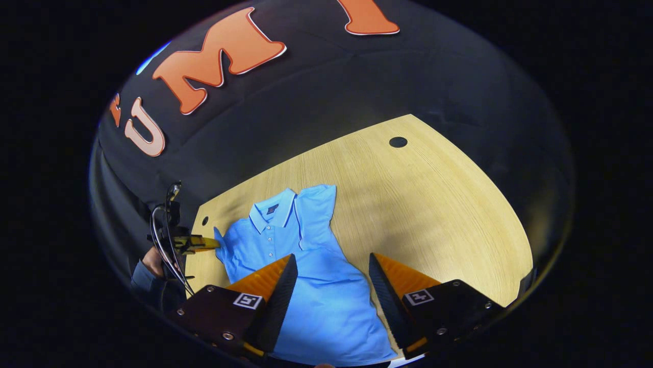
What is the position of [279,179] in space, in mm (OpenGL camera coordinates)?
(-152, 33, -508)

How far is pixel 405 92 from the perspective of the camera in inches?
14.80

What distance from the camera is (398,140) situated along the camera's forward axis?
1.372 ft

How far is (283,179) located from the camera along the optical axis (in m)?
0.50

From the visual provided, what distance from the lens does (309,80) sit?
1.043 feet

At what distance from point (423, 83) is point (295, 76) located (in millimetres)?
383

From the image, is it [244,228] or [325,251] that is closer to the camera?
[325,251]

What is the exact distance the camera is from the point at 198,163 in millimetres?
450

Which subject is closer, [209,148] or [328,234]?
[328,234]

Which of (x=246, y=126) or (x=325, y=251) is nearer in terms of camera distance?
(x=325, y=251)

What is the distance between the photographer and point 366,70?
1.004 feet

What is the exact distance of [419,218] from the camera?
0.27 meters

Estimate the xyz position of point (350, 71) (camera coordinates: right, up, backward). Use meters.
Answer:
(0.058, 0.334, -0.308)

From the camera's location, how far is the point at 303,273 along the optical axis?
0.921 ft

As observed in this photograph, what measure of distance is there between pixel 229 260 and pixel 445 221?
0.54 m

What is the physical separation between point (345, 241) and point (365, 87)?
1.442 feet

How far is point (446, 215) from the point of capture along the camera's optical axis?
0.806 ft

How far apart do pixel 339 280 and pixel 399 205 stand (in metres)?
0.20

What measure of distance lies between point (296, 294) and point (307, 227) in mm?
167

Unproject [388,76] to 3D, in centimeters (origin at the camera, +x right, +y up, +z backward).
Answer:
(16.9, 34.8, -32.6)

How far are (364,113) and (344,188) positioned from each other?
10.95 inches

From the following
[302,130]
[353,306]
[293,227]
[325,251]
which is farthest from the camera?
[302,130]

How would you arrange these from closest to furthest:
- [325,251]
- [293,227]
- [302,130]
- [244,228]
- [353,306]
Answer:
[353,306], [325,251], [293,227], [244,228], [302,130]
